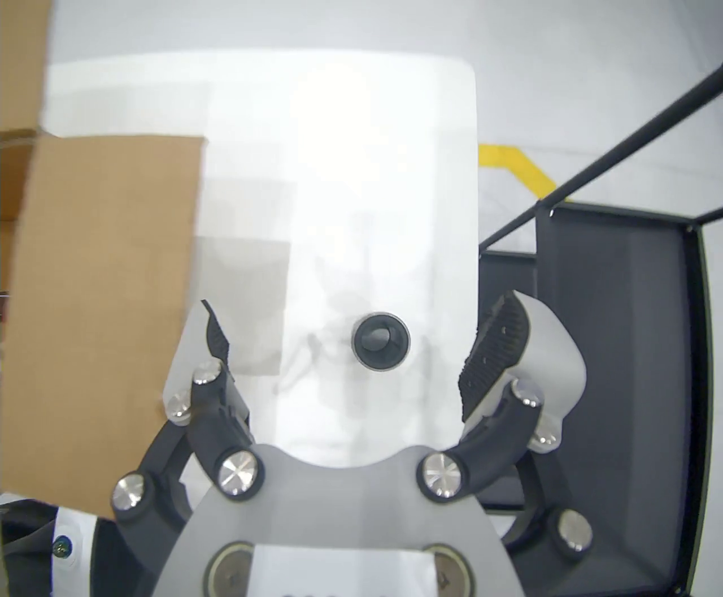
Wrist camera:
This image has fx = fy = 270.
The distance between the lens and the spot at pixel (509, 217) is 96.2 cm.
When the spot at pixel (588, 232) and the spot at pixel (461, 350) are compared by camera distance, the farther is the spot at pixel (588, 232).
Relative to the camera, the spot at pixel (137, 268) sits at a depth of 14.4 cm.
From the lens, the spot at pixel (347, 321) is about 30.1 cm away.
Along the camera's viewing axis, the spot at pixel (428, 61) is 32.7 cm out.
The camera's distance to the spot at pixel (395, 183) comes out to 31.2 cm.
A straight line from the spot at pixel (588, 232) to the spot at pixel (509, 217) would be 46.3 cm long.
